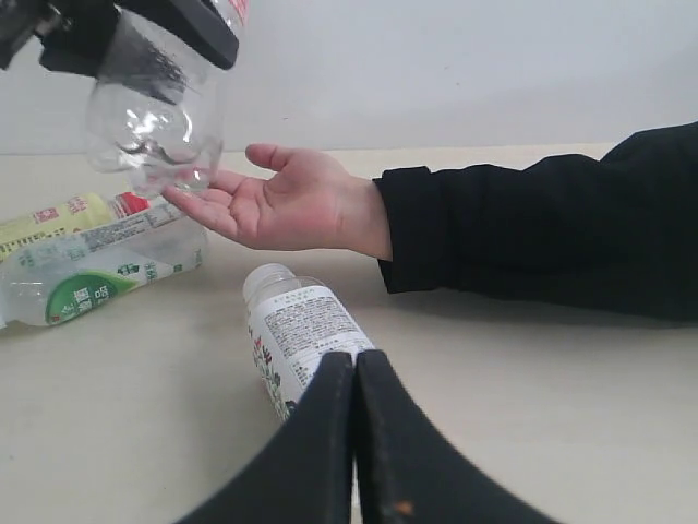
[INFO] camera range to the spot at column 109, row 218: 471 mm
[INFO] true distance the spot at column 109, row 218 to the spot at column 546, row 374: 375 mm
[INFO] camera depth of the spot at column 28, row 145: 703 mm
[INFO] distance from camera to the spot at column 448, row 165: 653 mm
